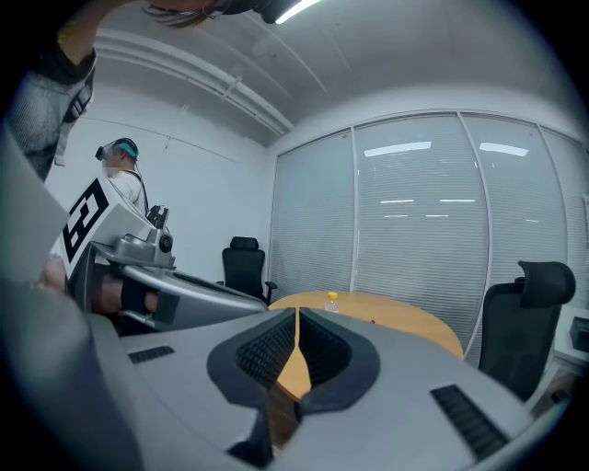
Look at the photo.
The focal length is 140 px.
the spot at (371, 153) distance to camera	1.1 m
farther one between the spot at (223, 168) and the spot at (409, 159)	The spot at (223, 168)
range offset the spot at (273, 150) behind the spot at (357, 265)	0.8 m
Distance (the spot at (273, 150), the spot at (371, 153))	1.4 m
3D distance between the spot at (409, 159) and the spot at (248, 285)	2.1 m
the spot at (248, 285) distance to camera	1.6 m
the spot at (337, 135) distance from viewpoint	1.3 m
